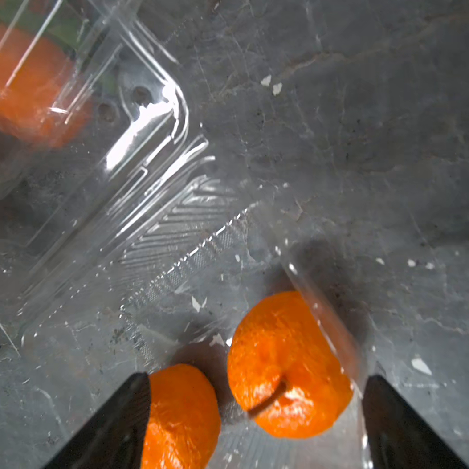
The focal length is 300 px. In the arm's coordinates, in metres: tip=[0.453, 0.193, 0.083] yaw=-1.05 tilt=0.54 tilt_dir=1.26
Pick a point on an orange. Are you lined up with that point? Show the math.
Orange: at (279, 352)
Going straight down, the gripper lands at: (293, 338)
Offset right in the picture: about -0.005 m
Offset up in the picture: about -0.005 m
Picture right, in the arm's axes = (cos(yaw), sin(yaw)) = (cos(-1.05), sin(-1.05)) = (0.498, -0.867)
Picture up, in the arm's axes = (-sin(yaw), cos(yaw)) = (0.867, 0.498)
Move = offset right * picture right + offset up * picture up = -0.005 * (0.498, -0.867) + (-0.005) * (0.867, 0.498) = (-0.007, 0.002) m
New position = tip + move = (0.453, 0.193) + (-0.007, 0.002) = (0.446, 0.195) m
Length of the move = sqrt((-0.007)^2 + 0.002^2) = 0.007 m
Lined up (within 0.02 m)? 0.007 < 0.02, so yes
